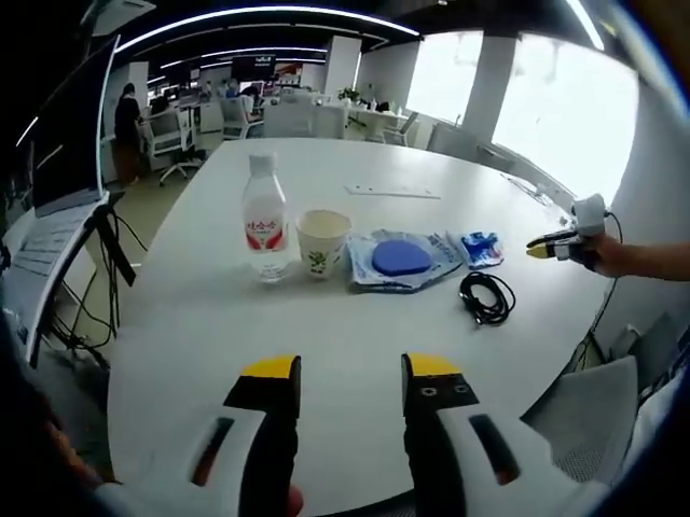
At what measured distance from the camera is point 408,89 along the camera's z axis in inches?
148.16

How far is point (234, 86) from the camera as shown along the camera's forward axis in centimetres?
220.8

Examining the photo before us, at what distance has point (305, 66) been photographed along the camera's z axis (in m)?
4.28

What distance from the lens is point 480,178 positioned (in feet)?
3.34

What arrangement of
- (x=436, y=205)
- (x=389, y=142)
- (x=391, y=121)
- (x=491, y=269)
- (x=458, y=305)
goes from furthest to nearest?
(x=391, y=121)
(x=389, y=142)
(x=436, y=205)
(x=491, y=269)
(x=458, y=305)

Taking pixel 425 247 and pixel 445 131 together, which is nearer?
pixel 425 247

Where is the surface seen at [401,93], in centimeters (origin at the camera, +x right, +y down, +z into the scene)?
(109.7, -362.9, 398.4)

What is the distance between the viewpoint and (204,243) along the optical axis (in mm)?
339

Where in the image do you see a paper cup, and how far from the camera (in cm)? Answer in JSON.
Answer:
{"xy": [322, 241], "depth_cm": 28.0}

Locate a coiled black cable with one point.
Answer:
(486, 296)

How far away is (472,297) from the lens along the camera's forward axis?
32.4 centimetres

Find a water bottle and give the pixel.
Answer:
(264,231)

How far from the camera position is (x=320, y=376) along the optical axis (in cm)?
22.1

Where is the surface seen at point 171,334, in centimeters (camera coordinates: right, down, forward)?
(-23.0, 9.9, 20.9)

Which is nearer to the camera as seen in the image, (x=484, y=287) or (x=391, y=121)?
(x=484, y=287)

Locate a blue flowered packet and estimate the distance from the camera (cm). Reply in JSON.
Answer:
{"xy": [482, 248], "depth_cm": 43.5}

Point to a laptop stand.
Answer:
[52, 239]

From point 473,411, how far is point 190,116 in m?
4.04

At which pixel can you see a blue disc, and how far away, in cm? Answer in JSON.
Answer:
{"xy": [399, 260], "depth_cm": 36.6}

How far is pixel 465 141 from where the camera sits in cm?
192.7

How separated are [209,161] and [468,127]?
10.843ft

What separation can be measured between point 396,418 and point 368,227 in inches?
13.64

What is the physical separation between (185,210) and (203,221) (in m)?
0.08
